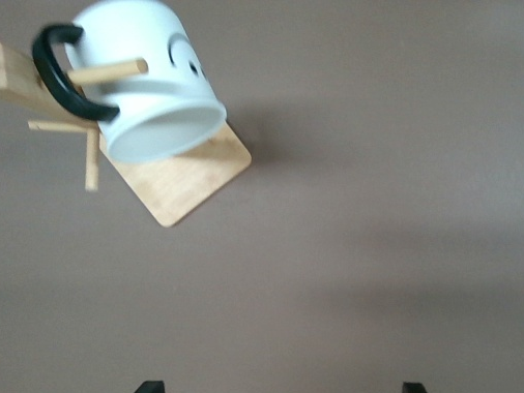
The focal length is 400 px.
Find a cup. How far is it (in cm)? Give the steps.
Position in the image: (156, 114)
Endpoints: (69, 112), (193, 49)
Span in pixels = √((193 - 69)² + (112 - 49)²) = 139 px
Actual span ≈ 10.0 cm
Distance from the camera = focal length × actual span / span in pixels = 400 × 10.0 / 139 = 28.8 cm
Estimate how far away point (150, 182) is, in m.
0.555
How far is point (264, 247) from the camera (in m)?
0.577
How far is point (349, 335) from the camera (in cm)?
59.3
